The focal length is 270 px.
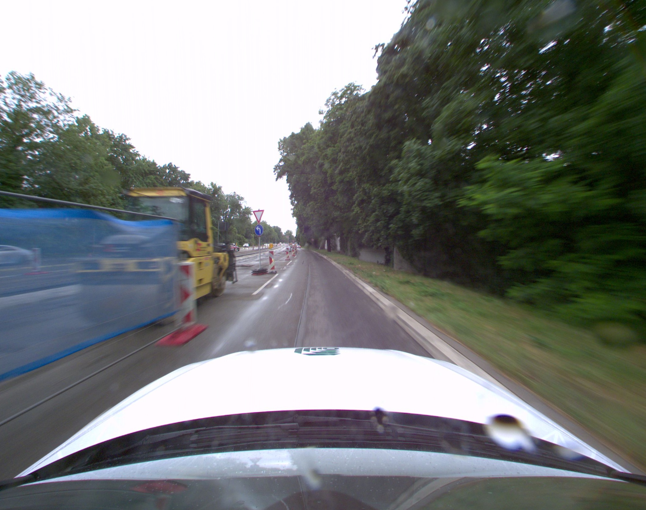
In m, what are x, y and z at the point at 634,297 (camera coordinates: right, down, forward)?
(5.52, 0.72, 5.07)

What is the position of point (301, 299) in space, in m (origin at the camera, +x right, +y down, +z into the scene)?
(-0.59, 1.23, 7.64)

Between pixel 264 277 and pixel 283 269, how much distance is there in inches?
145

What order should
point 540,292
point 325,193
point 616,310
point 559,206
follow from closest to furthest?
point 616,310
point 559,206
point 540,292
point 325,193

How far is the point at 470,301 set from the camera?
6834 millimetres

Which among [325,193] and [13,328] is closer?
[13,328]

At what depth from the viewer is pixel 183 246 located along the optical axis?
20.4 feet

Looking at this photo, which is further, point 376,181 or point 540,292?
point 376,181

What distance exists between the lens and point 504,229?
282 inches

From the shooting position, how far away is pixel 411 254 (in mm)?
16286

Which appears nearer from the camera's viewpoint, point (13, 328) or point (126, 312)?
point (13, 328)

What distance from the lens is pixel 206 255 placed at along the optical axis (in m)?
7.14

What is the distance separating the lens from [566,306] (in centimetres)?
601

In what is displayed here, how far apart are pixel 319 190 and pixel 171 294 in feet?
116

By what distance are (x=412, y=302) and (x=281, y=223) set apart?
9.88 metres

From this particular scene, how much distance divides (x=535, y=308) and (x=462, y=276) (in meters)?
8.39

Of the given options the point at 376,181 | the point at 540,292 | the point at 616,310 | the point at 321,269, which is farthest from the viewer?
the point at 321,269

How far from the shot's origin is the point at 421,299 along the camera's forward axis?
6.81 m

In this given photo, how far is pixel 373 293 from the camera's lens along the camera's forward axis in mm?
7824

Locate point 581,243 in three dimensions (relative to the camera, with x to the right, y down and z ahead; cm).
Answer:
(557, -25, 608)

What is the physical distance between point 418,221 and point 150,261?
10.1m

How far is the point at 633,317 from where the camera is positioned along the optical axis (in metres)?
5.24

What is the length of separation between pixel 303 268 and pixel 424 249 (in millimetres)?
7404
